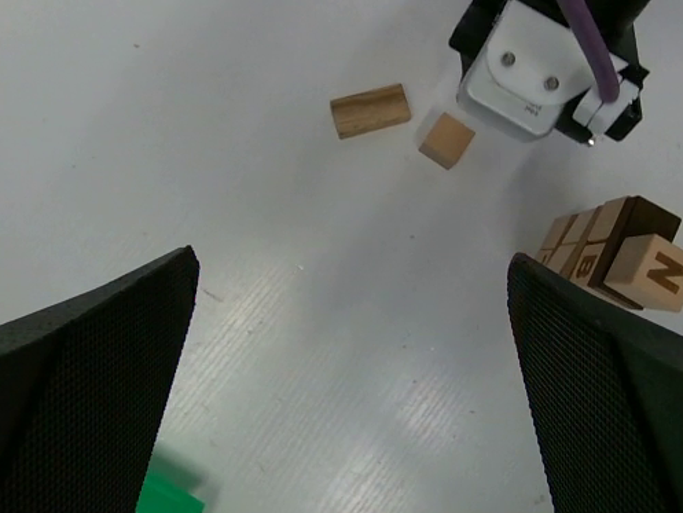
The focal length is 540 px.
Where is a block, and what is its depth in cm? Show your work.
Pixel: (377, 109)
Edge pixels: (334, 120), (406, 102)
Size in the image = √((406 − 334)² + (120 − 102)²) = 74 px
Actual size ≈ 5.9 cm
Distance = focal length × actual size / size in the image = 540 × 5.9 / 74 = 43.1 cm
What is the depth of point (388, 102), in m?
0.430
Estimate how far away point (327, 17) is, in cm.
45.1
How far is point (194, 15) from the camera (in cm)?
44.3
